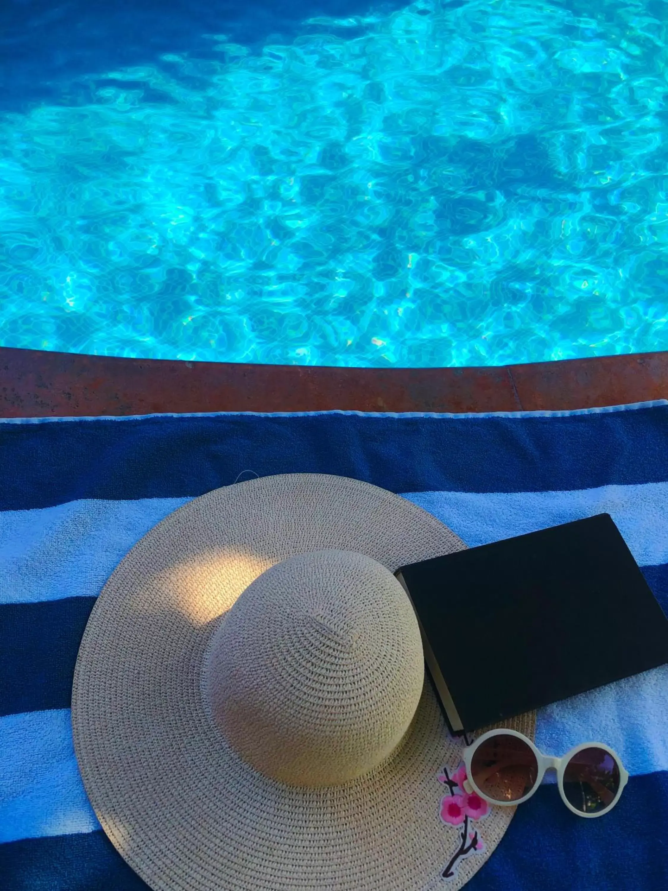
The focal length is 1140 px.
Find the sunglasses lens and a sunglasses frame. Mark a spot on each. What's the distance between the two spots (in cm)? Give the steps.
Sunglasses lens: pixel (504, 768), depth ≈ 100.2 cm
Sunglasses frame: pixel (544, 767), depth ≈ 100.7 cm
Gap across the image ≈ 3.6 cm
Depth gap = 100.7 - 100.2 = 0.5 cm
Straight-line distance = √(gap across the image² + depth gap²) = √(3.6² + 0.5²) = 3.6 cm
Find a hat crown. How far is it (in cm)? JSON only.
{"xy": [316, 668], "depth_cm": 88.1}
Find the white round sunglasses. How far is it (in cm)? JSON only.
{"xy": [527, 768], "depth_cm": 100.7}
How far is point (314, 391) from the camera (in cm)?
131.4
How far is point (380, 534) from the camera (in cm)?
111.9
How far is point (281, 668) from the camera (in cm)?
88.4
